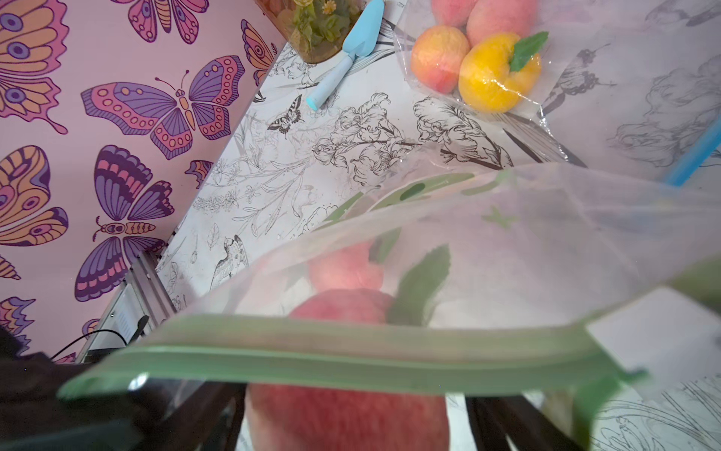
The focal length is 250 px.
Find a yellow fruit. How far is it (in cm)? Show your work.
Location: (494, 88)
Edge pixels: (471, 49), (522, 98)
Size in pixels = √((522 - 471)² + (98 - 49)²) = 71 px
Real size ≈ 7.0 cm
Depth = focal length × real size / size in pixels = 250 × 7.0 / 71 = 24.6 cm
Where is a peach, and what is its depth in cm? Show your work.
Location: (441, 47)
Edge pixels: (413, 47), (460, 65)
Size in pixels = √((460 - 413)² + (65 - 47)²) = 50 px
Real size ≈ 6.1 cm
Depth = focal length × real size / size in pixels = 250 × 6.1 / 50 = 30.5 cm
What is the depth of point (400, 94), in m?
0.372
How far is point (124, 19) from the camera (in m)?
0.432
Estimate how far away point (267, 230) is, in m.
0.422
